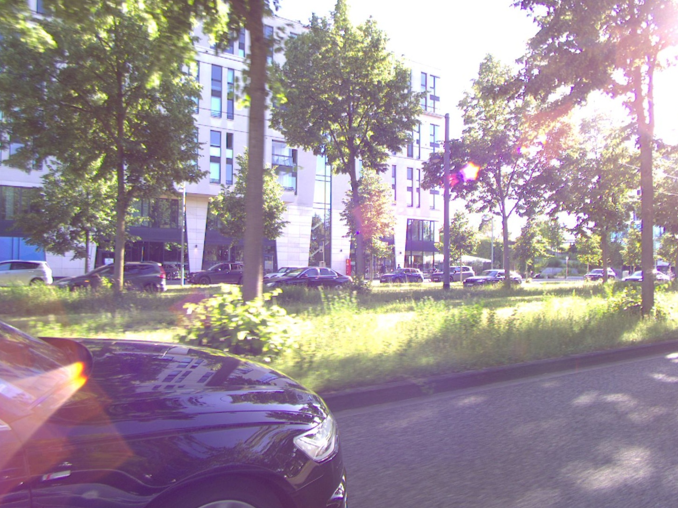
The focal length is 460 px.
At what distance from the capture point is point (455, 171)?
74.8 ft

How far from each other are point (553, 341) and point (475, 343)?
1.44 meters

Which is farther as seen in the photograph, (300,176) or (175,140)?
(300,176)

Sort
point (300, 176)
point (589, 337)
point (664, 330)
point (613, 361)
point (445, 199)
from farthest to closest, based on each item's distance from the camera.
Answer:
point (300, 176), point (445, 199), point (664, 330), point (589, 337), point (613, 361)

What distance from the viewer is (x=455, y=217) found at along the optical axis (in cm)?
4072

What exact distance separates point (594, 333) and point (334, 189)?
139ft

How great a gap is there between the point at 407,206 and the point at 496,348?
4999 cm

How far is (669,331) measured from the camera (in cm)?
915

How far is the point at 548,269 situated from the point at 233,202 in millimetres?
60465

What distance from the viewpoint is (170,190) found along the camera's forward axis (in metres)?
17.6

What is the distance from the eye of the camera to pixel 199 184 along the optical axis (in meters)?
39.4

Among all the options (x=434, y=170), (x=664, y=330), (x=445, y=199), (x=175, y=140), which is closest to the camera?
(x=664, y=330)

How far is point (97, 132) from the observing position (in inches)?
602

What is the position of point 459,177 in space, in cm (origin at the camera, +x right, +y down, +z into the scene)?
(623, -383, 2456)

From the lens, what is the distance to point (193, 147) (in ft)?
53.5

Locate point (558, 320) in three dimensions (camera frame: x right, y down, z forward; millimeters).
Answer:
(4049, 1194, 8865)

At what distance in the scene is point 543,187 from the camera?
31.8m

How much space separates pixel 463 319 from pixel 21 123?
1451 cm

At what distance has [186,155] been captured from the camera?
54.1 ft

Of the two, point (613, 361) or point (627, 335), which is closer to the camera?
point (613, 361)

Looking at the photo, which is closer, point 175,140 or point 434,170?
point 175,140

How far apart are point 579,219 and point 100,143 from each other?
2790 cm

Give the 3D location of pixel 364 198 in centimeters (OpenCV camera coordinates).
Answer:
(189, -404, 3489)
